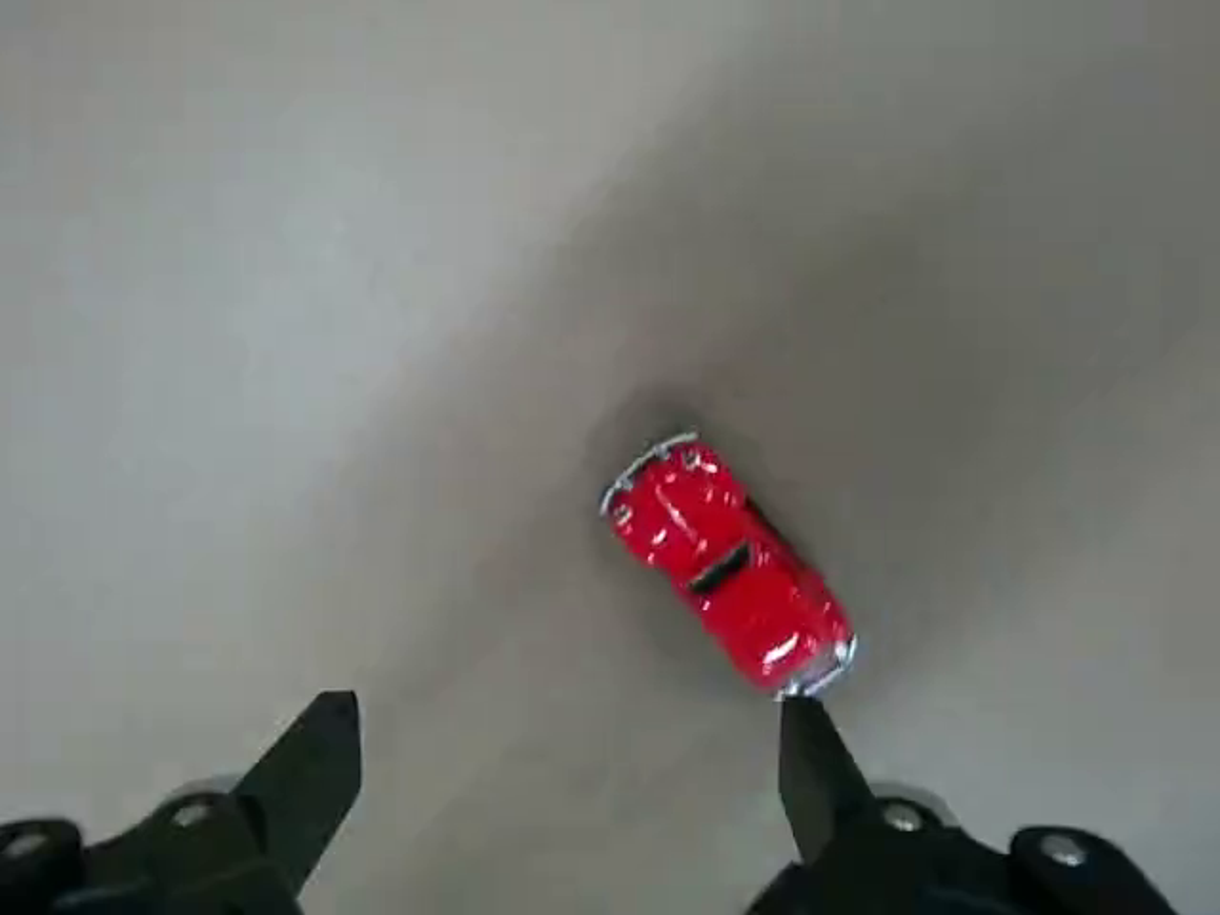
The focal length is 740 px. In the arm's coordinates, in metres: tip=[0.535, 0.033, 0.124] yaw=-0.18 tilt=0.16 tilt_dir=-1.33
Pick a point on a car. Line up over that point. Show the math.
Car: pixel (727, 565)
Where the gripper would land: (574, 512)
Error right in the image ≈ 0.052 m
Error up in the image ≈ -0.010 m
Image right, in the arm's axes = (cos(yaw), sin(yaw)) = (cos(-0.18), sin(-0.18)) = (0.984, -0.179)
Image up, in the arm's axes = (-sin(yaw), cos(yaw)) = (0.179, 0.984)
Move = error right * image right + error up * image up = 0.052 * (0.984, -0.179) + (-0.010) * (0.179, 0.984) = (0.049, -0.019) m
Goal = tip + move = (0.535, 0.033) + (0.049, -0.019) = (0.584, 0.014) m
Distance to move = sqrt(0.049^2 + (-0.019)^2) = 0.053 m
Lined up to begin with (within 0.02 m)? 0.053 >= 0.02, so no
